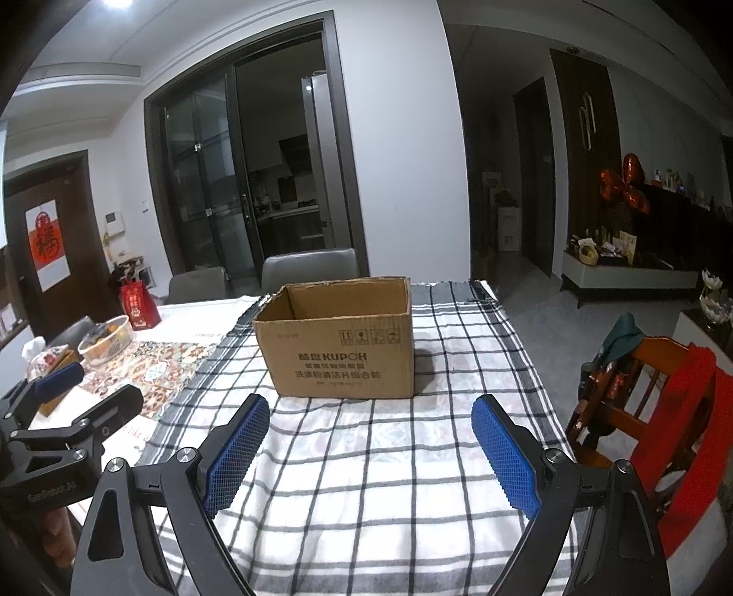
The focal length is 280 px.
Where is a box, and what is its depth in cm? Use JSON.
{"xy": [326, 338], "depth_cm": 38.7}
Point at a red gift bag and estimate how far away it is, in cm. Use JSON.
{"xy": [138, 305], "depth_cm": 78.8}
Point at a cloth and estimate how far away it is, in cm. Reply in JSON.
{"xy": [367, 495], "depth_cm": 28.9}
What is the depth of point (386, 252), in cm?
157.5
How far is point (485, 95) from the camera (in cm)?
252.5
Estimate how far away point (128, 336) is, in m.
0.744
